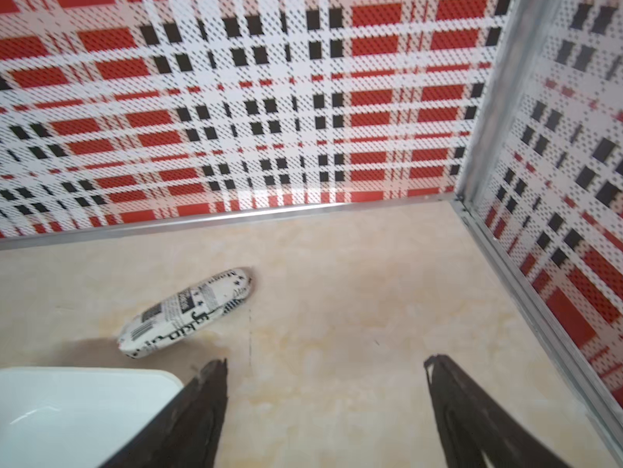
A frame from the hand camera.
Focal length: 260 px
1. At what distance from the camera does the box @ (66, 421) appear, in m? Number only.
0.30
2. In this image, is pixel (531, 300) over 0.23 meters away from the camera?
yes
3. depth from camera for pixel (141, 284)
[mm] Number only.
427
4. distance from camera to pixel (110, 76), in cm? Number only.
39
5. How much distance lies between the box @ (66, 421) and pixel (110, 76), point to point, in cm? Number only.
41
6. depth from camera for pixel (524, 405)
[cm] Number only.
26
